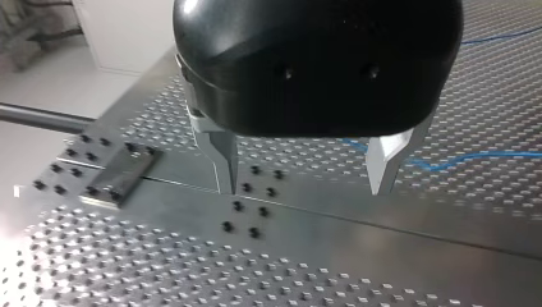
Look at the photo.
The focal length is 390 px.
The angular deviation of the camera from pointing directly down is 48°.
